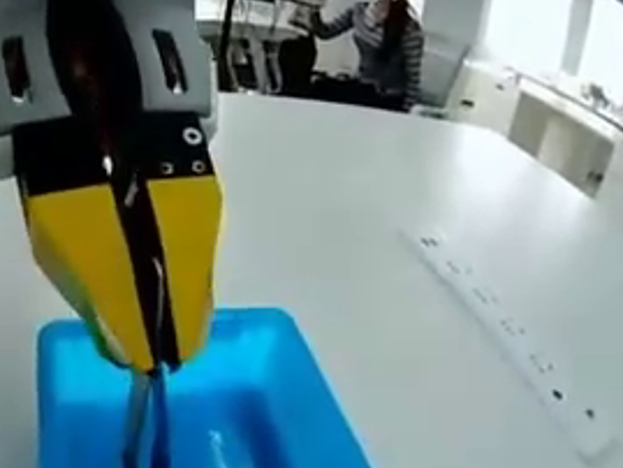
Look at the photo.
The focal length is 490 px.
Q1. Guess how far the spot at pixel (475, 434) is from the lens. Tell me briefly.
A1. The distance between the lens and the spot at pixel (475, 434) is 27.3 cm.

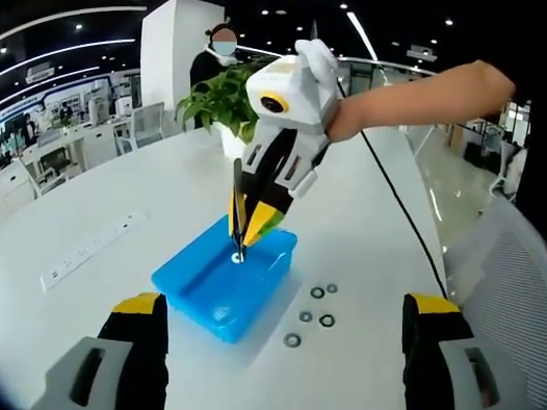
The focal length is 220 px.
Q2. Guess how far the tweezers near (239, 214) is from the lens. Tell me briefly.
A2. The distance between the lens and the tweezers near (239, 214) is 21.7 cm.

